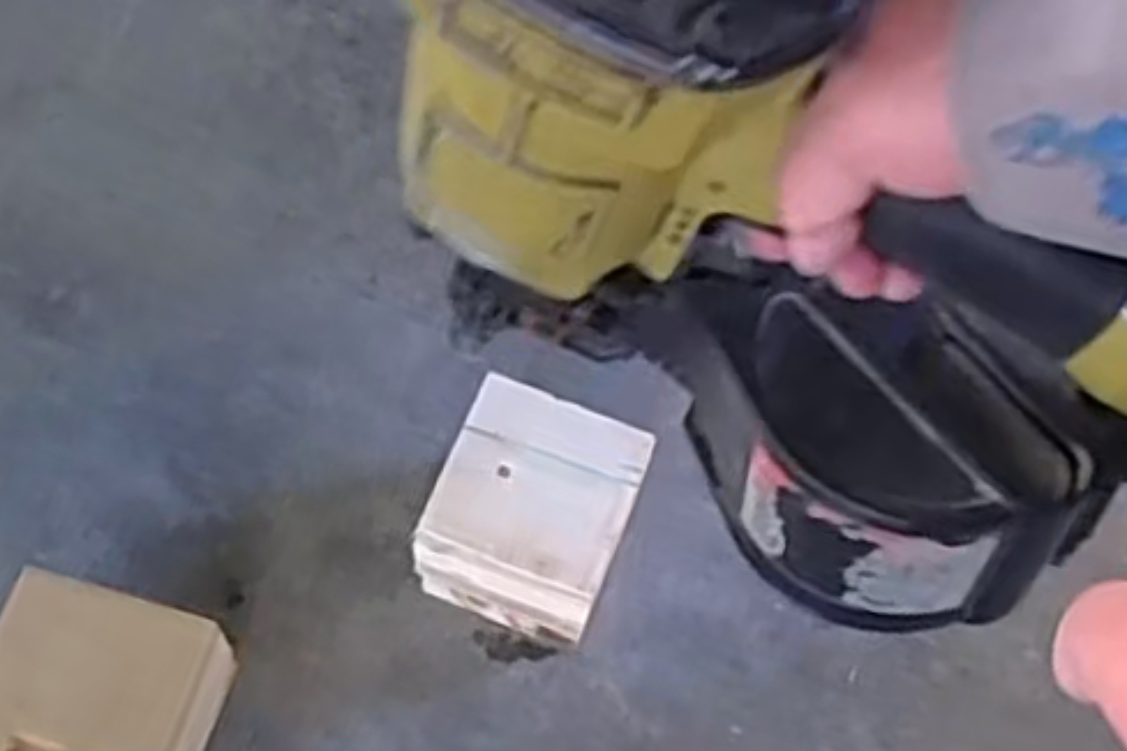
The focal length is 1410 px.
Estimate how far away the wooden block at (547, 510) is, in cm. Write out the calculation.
Endpoints: (571, 402), (484, 618)
Actual size ≈ 11.5 cm
Size in the image = √((571 − 484)² + (618 − 402)²) = 233 px
Depth = focal length × actual size / size in the image = 1410 × 11.5 / 233 = 69.6 cm
